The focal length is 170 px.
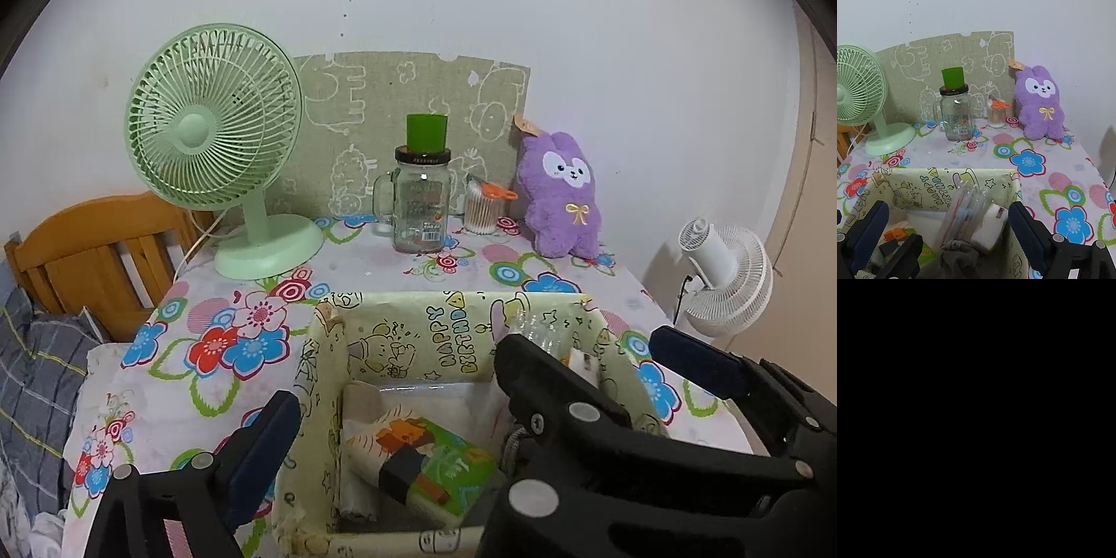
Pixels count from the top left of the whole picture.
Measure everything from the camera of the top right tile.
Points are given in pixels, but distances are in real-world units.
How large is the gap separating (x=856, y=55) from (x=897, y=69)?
0.227 m

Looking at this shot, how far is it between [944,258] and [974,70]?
0.483 metres

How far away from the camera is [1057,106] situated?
1.361 feet

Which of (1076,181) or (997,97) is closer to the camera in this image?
(1076,181)

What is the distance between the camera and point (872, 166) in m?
0.368

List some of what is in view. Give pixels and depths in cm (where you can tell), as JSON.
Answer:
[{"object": "gray sock", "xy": [959, 267], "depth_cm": 11.0}, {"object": "box", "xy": [1015, 270], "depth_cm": 11.2}, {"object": "clear plastic packet", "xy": [965, 210]}]

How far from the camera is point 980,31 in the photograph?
420 millimetres

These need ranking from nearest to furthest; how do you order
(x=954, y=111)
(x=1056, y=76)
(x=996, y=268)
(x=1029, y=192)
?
(x=996, y=268) < (x=1029, y=192) < (x=954, y=111) < (x=1056, y=76)

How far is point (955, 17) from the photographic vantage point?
0.393 m

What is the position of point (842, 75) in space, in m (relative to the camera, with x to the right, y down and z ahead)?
(-0.272, -0.148, 0.248)

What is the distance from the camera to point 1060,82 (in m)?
0.495

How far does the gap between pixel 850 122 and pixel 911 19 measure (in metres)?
0.354

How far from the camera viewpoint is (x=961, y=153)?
39.8 centimetres

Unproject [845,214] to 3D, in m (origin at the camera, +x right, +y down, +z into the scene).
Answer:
(-0.263, 0.150, 0.237)

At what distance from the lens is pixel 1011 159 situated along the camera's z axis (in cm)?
36.8

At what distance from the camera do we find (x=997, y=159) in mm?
371

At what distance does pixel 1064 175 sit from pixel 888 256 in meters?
0.340

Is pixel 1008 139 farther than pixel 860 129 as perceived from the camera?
No
